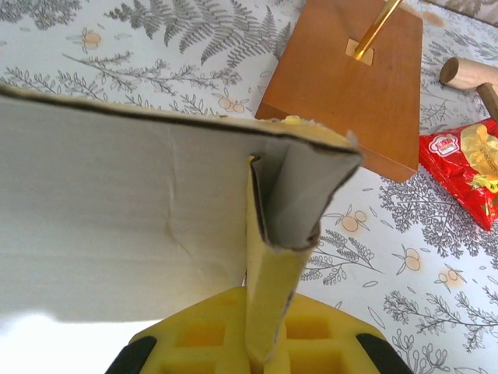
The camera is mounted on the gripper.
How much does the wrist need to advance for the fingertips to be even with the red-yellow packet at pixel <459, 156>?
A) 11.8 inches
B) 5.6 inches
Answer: B)
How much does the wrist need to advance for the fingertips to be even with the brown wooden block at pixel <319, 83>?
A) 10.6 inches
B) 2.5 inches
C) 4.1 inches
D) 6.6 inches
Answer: D)
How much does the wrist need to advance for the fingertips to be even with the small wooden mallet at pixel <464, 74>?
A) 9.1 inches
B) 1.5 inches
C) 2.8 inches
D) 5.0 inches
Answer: A)
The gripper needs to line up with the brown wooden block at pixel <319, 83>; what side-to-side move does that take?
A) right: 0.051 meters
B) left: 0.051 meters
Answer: A)
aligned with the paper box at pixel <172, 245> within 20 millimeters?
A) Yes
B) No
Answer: B)
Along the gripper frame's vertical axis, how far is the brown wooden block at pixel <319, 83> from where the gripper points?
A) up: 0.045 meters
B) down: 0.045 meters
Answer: A)
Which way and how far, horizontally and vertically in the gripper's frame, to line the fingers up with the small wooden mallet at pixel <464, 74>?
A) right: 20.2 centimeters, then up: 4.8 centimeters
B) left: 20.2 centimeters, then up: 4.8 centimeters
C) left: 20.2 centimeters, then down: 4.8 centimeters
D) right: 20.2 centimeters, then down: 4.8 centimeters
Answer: A)
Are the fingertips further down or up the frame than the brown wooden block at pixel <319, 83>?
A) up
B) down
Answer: B)
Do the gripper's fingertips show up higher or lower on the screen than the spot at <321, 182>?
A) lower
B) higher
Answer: A)
